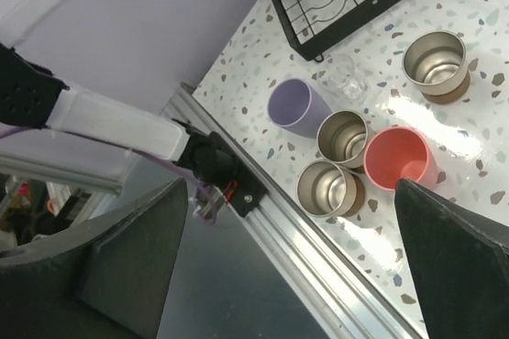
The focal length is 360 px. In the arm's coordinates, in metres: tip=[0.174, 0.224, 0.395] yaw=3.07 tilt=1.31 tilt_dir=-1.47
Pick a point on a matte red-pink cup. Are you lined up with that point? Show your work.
Matte red-pink cup: at (397, 155)
Where the gripper would land, going straight down: (457, 254)
Offset right in the picture ≈ -0.045 m
Offset up in the picture ≈ 0.123 m
Picture right, in the arm's axes = (cos(yaw), sin(yaw)) = (cos(3.07), sin(3.07)) = (-0.997, 0.072)
Picture up, in the arm's axes = (-sin(yaw), cos(yaw)) = (-0.072, -0.997)
Move = offset right × picture right + offset up × picture up = -0.045 × (-0.997, 0.072) + 0.123 × (-0.072, -0.997) = (0.036, -0.126) m
Target = tip + move = (0.174, 0.224) + (0.036, -0.126) = (0.210, 0.098) m
Length of the move = √(0.036² + (-0.126)²) = 0.131 m
Lined up (within 0.02 m)? 0.131 ≥ 0.02, so no
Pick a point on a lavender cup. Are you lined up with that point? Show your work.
Lavender cup: at (291, 105)
Where the gripper would land, going straight down: (457, 254)
Offset right in the picture ≈ -0.199 m
Offset up in the picture ≈ 0.231 m
Picture right, in the arm's axes = (cos(yaw), sin(yaw)) = (cos(3.07), sin(3.07)) = (-0.997, 0.072)
Picture up, in the arm's axes = (-sin(yaw), cos(yaw)) = (-0.072, -0.997)
Move = offset right × picture right + offset up × picture up = -0.199 × (-0.997, 0.072) + 0.231 × (-0.072, -0.997) = (0.182, -0.245) m
Target = tip + move = (0.174, 0.224) + (0.182, -0.245) = (0.356, -0.021) m
Length of the move = √(0.182² + (-0.245)²) = 0.305 m
Lined up (within 0.02 m)? 0.305 ≥ 0.02, so no
